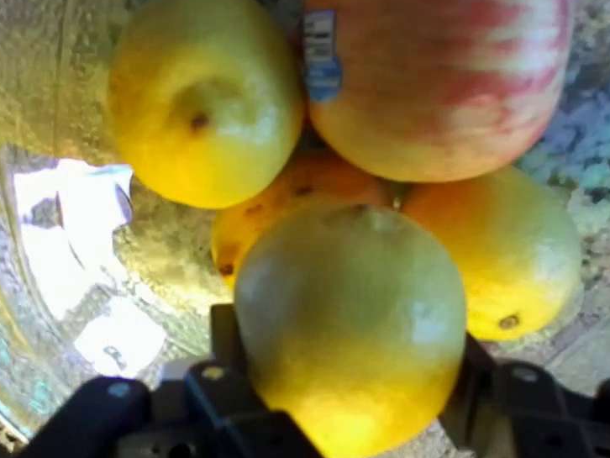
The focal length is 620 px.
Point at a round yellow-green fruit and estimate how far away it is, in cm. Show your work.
Position in the image: (351, 325)
Edge pixels: (328, 207), (385, 452)
Apparent size = √((385 - 328)² + (452 - 207)²) = 252 px
Physical size ≈ 5.6 cm
Distance = focal length · physical size / apparent size = 620 · 5.6 / 252 = 13.8 cm
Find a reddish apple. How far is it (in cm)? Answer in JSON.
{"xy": [434, 90], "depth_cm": 15.2}
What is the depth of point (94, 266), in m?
0.247
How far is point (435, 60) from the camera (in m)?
0.148
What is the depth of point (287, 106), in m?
0.178
